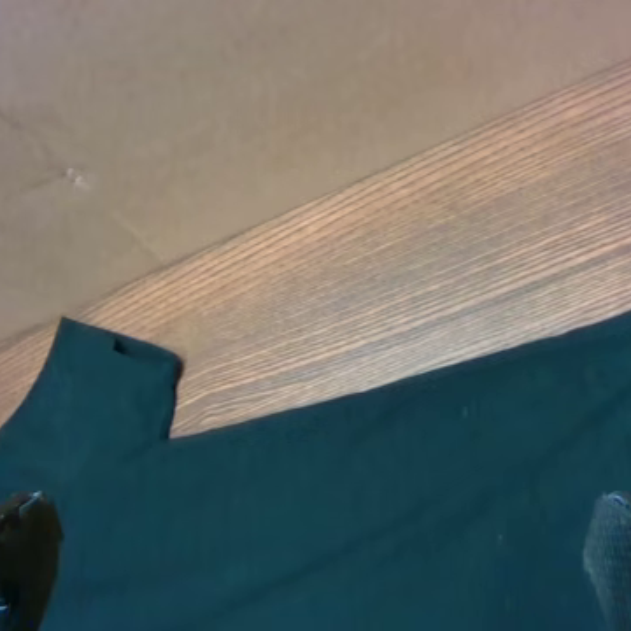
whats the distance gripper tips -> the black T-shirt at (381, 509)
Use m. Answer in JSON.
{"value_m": 0.287}
